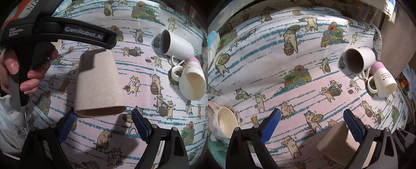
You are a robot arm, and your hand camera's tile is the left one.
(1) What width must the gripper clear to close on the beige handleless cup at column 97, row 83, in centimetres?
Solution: That'd be about 6.0 cm.
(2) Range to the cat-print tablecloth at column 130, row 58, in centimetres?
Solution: 18.8 cm, roughly.
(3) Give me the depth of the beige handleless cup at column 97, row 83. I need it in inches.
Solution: Estimated at 3.9 in.
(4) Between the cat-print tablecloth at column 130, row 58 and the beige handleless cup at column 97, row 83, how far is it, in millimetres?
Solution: My estimate is 136 mm.
